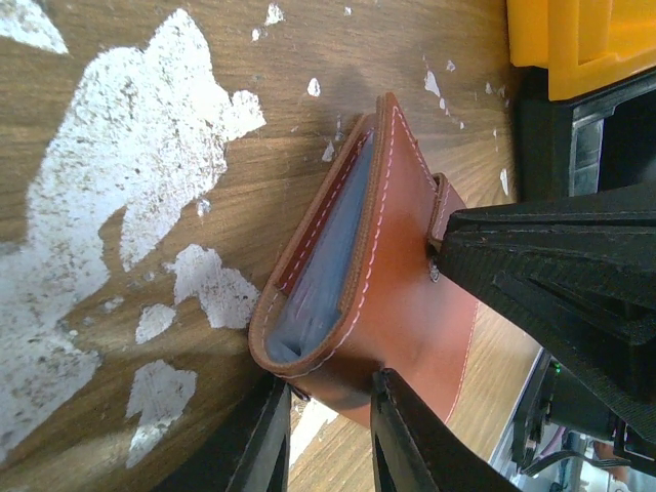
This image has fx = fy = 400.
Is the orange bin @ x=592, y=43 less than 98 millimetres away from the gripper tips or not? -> no
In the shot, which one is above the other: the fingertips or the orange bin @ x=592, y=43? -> the orange bin @ x=592, y=43
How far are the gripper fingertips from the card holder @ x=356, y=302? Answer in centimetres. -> 2.8 centimetres
